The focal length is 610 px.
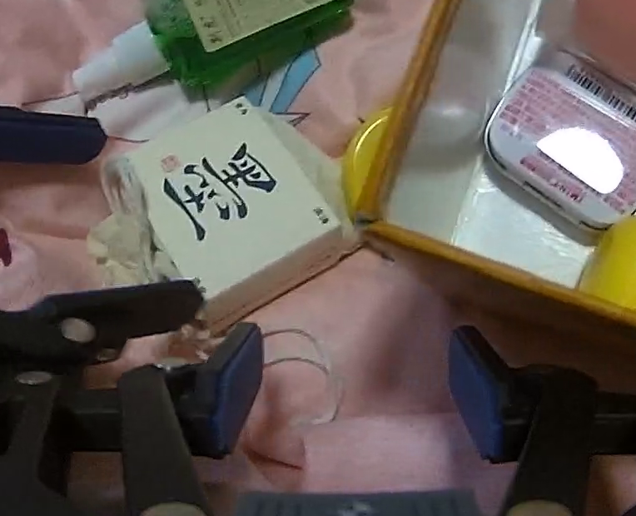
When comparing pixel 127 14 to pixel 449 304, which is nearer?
pixel 449 304

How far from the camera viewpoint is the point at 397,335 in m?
0.21

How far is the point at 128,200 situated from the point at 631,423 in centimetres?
18.2

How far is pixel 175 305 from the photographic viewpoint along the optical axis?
0.575 feet

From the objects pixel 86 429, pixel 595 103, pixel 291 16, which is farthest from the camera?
pixel 291 16

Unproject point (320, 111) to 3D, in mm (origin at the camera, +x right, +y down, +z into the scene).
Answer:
(1, -57, 240)

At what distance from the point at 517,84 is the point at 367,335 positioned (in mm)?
101

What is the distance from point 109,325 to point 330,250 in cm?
8.4

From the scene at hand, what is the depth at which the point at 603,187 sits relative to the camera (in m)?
0.19

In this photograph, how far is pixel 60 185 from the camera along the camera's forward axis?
21.5 centimetres

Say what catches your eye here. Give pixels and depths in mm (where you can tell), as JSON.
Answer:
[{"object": "pink-patterned compact", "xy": [577, 147], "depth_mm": 193}, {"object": "orange box", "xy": [618, 339]}]

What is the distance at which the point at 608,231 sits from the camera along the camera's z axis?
18.4 cm

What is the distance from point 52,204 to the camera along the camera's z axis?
0.697ft

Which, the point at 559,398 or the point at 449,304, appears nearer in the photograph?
the point at 559,398

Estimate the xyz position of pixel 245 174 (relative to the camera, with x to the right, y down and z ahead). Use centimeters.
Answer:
(-2.6, -2.9, 21.8)

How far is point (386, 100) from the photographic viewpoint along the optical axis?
232mm

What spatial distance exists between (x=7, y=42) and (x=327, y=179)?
0.433ft

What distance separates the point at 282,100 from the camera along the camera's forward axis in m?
0.24
